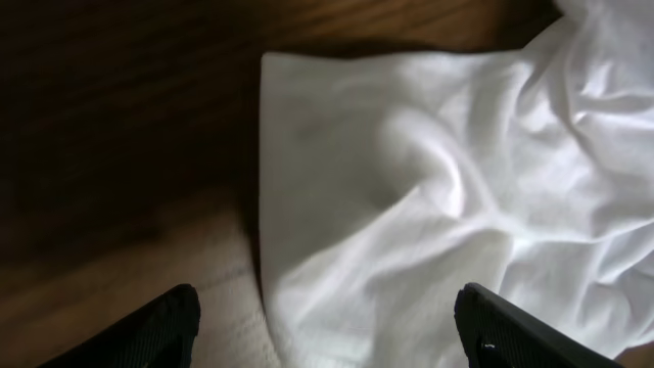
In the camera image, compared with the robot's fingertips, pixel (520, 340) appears lower.
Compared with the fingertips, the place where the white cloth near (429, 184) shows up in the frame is higher.
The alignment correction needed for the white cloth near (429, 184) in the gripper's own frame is 40mm right and 14mm up.
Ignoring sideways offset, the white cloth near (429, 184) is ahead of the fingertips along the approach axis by 47mm.
